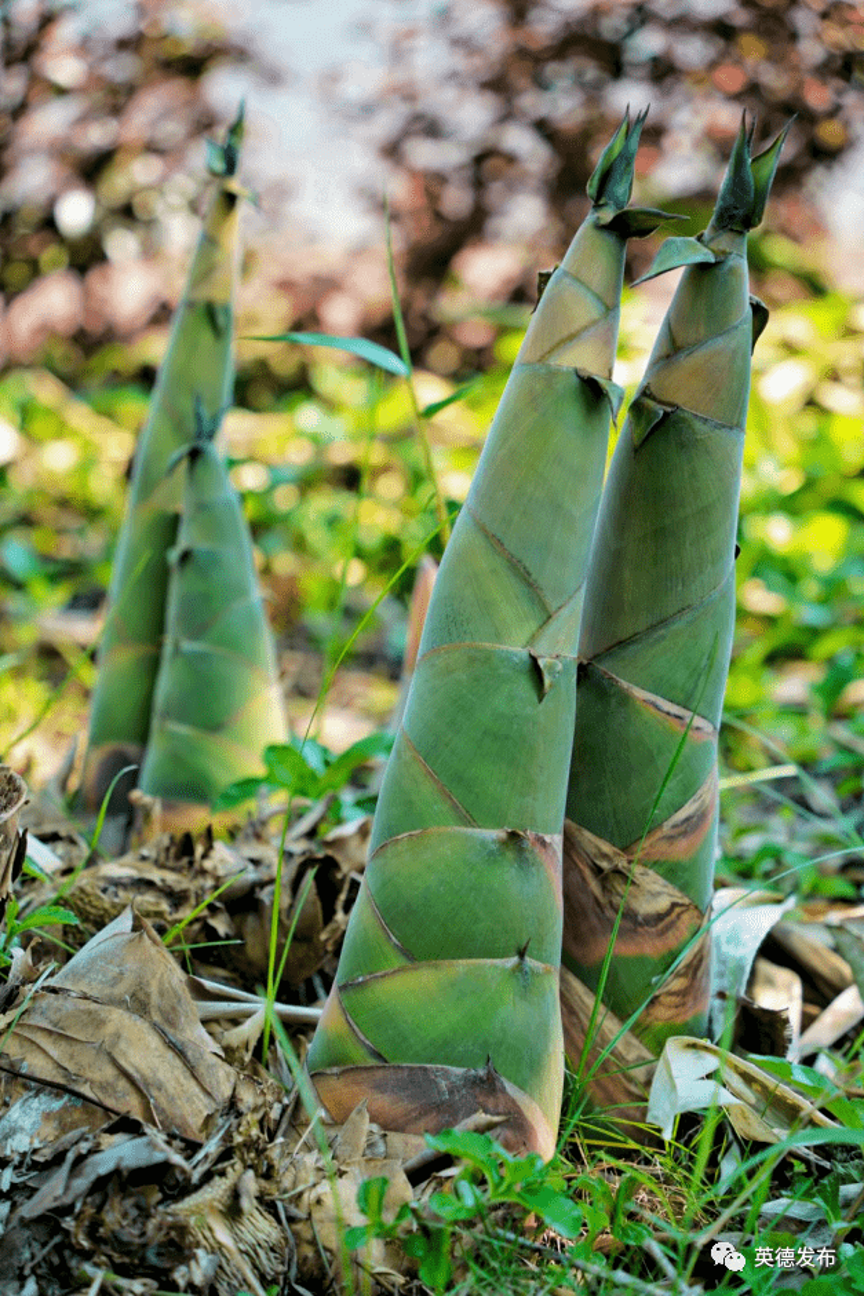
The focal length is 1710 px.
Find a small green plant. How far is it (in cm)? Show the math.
Position in the image: (470, 1204)
Edges: (346, 1231), (564, 1185)
Span in the image = sqrt((564 - 346)^2 + (1231 - 1185)^2) = 223 px
True span: about 8.0 cm
Depth = focal length * true span / span in the image = 1710 * 8.0 / 223 = 61.3 cm
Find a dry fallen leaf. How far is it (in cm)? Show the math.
Position in the image: (728, 1091)
Edges: (656, 1070), (835, 1125)
Span in the image = sqrt((835 - 656)^2 + (1125 - 1070)^2) = 187 px
True span: about 7.8 cm
Depth = focal length * true span / span in the image = 1710 * 7.8 / 187 = 71.3 cm
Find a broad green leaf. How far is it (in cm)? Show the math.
Position in the image: (346, 345)
Edges: (252, 336), (405, 364)
Span in the image = sqrt((405 - 252)^2 + (364 - 336)^2) = 156 px
True span: about 7.2 cm
Depth = focal length * true span / span in the image = 1710 * 7.2 / 156 = 78.9 cm
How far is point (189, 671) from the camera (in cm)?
99.3
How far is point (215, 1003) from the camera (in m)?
0.755
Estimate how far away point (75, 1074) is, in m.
0.658
